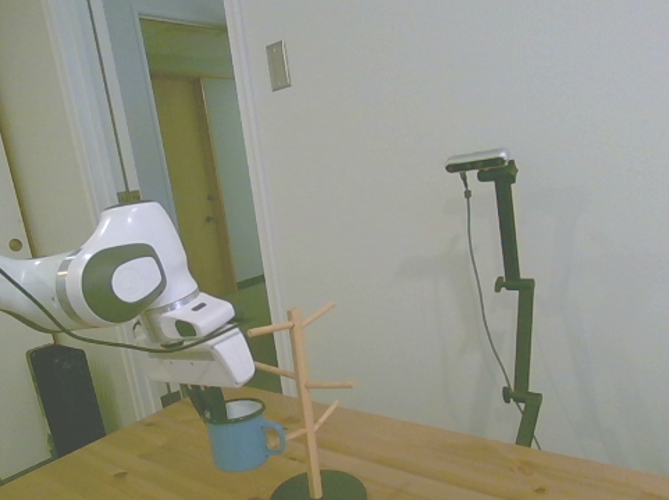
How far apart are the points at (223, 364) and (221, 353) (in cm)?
2.1
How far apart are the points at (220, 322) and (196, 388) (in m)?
0.130
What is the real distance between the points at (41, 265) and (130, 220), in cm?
11.8
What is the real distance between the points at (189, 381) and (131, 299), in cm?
18.2
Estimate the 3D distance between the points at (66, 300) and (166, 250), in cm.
13.3
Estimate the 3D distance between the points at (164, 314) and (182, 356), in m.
0.077
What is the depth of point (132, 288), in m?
0.618
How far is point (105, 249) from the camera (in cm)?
60.9
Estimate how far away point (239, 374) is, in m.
0.693
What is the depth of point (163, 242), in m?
0.675
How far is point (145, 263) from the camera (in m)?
0.632
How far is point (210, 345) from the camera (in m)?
0.679
